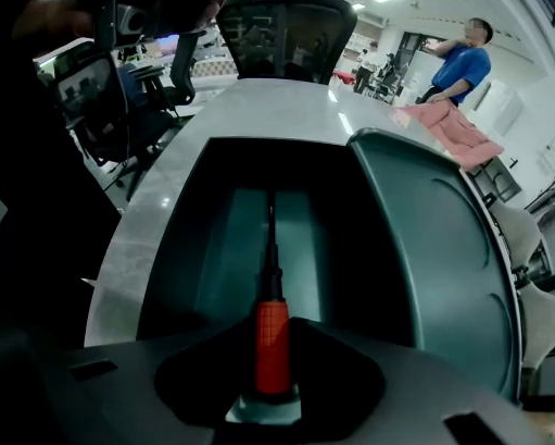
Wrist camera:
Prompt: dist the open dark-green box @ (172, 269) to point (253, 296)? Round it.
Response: 7 centimetres

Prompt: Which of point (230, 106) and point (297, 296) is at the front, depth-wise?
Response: point (297, 296)

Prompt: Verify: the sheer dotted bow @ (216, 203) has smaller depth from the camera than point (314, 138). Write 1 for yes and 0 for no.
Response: not visible

